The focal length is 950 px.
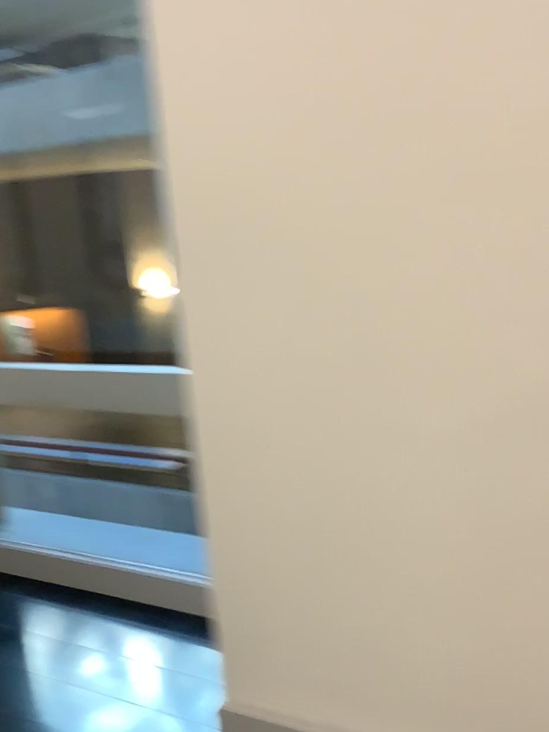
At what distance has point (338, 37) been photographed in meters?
1.90

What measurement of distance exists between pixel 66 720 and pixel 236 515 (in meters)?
0.87

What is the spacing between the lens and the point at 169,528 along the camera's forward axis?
12.6 ft

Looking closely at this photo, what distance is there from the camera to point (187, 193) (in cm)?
216

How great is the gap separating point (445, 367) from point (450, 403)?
73mm

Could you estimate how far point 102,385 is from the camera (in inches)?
108

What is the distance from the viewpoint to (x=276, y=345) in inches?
83.7

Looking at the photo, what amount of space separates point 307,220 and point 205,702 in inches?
56.1

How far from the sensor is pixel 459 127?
5.94ft

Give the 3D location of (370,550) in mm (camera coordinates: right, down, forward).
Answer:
(212, 411, 2097)

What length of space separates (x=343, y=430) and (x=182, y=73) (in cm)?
85

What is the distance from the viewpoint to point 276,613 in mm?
2276

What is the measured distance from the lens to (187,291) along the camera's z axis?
224cm

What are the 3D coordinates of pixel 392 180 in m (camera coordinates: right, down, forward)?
(0.23, -0.36, 1.90)

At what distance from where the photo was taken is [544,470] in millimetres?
1844

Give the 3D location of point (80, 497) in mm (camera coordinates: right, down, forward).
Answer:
(-849, 571, 4067)
